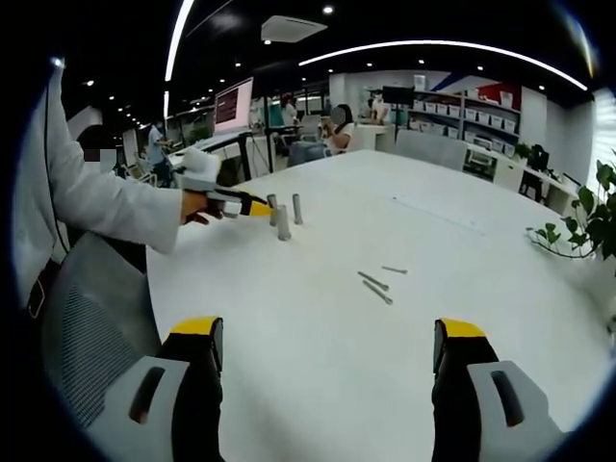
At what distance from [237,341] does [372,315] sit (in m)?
0.167

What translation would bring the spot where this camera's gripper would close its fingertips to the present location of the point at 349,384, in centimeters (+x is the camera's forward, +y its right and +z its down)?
(3.3, 2.6, 8.8)

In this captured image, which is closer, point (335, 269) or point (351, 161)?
point (335, 269)

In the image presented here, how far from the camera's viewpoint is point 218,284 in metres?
0.282

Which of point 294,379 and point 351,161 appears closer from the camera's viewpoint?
point 294,379

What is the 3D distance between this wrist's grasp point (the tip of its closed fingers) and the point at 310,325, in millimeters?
110

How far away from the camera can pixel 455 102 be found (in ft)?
10.823

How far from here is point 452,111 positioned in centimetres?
344.4

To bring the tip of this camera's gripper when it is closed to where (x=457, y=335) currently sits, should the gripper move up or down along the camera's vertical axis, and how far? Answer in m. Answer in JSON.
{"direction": "up", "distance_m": 0.021}

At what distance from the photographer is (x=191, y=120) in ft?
13.471

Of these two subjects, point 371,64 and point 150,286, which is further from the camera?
point 371,64

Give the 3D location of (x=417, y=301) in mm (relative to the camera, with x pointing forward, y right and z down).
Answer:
(240, 131, 92)

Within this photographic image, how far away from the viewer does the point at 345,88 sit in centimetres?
506.2

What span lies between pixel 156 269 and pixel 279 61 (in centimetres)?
219.7

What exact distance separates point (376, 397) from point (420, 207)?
0.449 metres

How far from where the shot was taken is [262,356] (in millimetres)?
187

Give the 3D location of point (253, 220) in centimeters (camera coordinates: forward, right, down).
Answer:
(44.8, -15.0, -2.7)

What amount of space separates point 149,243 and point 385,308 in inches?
15.64

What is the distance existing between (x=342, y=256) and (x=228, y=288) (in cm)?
18.7

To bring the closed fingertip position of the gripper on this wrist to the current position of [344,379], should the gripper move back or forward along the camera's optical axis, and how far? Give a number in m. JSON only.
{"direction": "forward", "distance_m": 0.038}

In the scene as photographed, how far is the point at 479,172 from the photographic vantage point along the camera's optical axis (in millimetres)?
2912

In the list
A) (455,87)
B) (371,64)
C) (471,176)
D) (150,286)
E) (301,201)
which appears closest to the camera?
(150,286)

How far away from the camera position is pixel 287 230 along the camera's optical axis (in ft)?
1.225

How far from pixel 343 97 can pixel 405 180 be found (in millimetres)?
5992

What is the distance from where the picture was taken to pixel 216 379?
0.161ft

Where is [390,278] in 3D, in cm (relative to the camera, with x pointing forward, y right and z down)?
(28.1, 10.3, 6.7)

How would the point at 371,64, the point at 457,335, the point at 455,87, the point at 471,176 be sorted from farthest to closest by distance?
the point at 371,64, the point at 455,87, the point at 471,176, the point at 457,335
